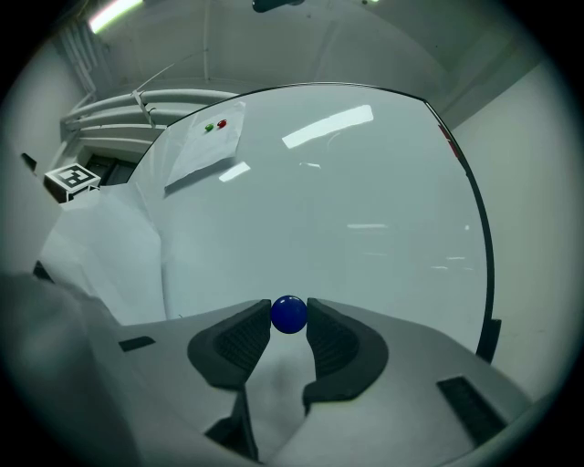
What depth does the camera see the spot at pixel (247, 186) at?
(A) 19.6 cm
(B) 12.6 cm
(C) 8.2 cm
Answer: (A)
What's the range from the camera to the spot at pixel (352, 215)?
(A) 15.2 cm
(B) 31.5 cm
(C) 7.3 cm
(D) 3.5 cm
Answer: (A)
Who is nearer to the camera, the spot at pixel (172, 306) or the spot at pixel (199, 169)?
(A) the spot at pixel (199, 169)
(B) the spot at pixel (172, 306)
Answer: (B)
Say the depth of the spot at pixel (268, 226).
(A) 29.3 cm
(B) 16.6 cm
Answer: (B)
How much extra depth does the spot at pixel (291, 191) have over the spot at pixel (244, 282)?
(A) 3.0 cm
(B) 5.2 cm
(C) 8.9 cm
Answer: (A)
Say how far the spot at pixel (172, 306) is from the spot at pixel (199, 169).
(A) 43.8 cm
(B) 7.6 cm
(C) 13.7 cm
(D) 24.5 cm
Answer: (D)
